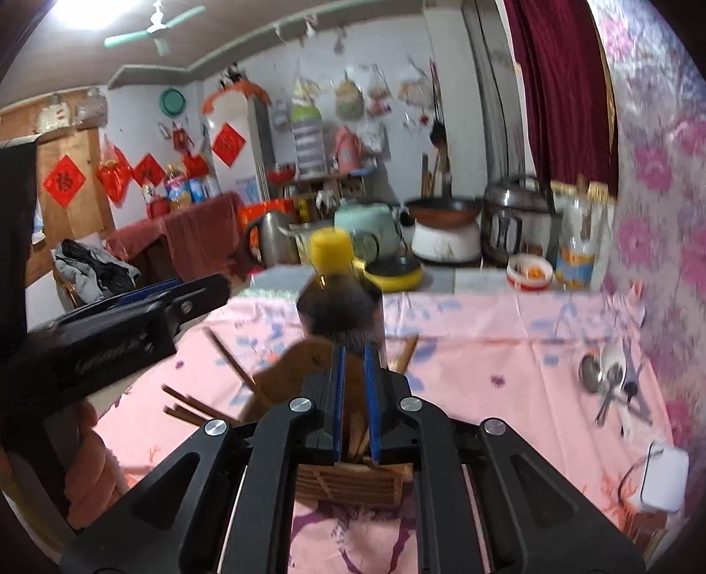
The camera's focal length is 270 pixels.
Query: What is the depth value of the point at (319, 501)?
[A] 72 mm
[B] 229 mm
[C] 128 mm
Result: B
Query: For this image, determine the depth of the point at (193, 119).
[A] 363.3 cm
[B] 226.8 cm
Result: B
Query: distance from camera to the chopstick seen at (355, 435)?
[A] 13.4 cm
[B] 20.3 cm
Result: B
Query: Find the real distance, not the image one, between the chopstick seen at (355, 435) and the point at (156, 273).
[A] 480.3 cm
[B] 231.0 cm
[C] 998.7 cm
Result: B
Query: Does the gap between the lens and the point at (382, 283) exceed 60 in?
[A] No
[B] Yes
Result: A
